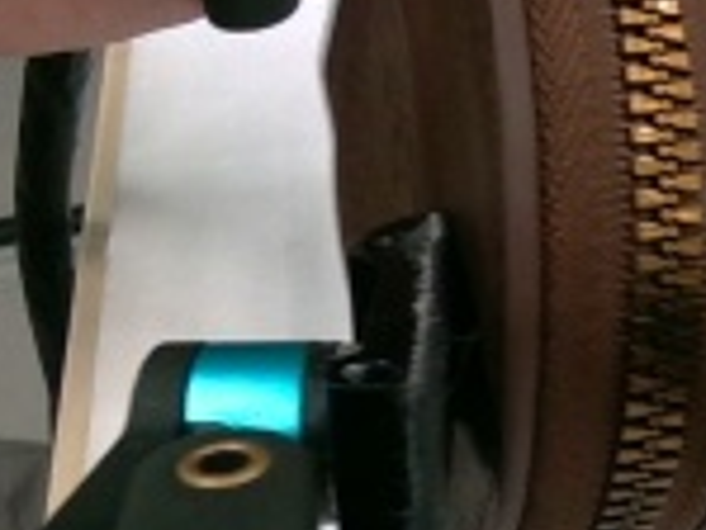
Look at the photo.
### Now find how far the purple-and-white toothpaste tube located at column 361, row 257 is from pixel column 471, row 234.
no purple-and-white toothpaste tube visible

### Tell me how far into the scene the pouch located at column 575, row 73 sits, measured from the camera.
approximately 0.095 m

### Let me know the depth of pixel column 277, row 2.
approximately 0.256 m

